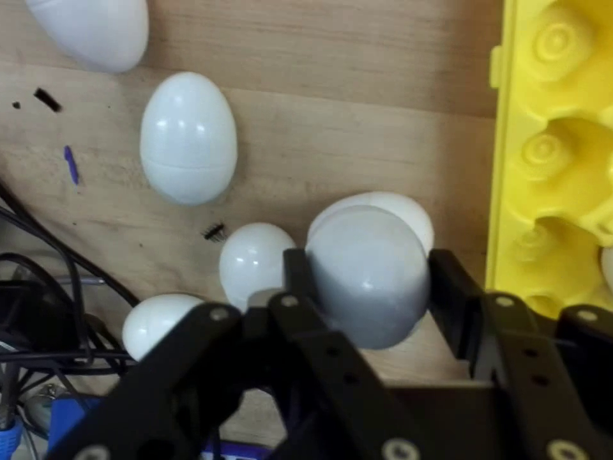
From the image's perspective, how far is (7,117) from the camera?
0.253 m

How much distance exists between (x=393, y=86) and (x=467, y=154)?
0.050 metres

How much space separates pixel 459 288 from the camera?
0.465 feet

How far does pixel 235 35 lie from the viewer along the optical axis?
0.215 meters

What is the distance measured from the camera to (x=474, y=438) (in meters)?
0.084

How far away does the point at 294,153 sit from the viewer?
0.798ft

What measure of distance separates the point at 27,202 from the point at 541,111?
0.282 metres

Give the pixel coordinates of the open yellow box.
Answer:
(501, 204)

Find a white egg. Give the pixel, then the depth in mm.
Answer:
[371,300], 144 mm

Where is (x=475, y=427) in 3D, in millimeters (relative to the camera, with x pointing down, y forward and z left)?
(36, 87, -31)

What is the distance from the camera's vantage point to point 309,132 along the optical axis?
0.236 metres

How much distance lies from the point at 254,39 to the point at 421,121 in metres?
0.087

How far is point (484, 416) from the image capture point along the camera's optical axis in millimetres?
90

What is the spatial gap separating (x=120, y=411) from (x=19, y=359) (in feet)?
0.853

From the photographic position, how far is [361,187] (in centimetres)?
24.9

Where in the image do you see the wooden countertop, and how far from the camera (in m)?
(371,143), 0.235 m

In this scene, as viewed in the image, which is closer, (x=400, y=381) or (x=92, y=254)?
(x=92, y=254)

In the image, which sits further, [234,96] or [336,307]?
[234,96]

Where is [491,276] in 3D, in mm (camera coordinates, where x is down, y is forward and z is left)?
(20, 207, -80)
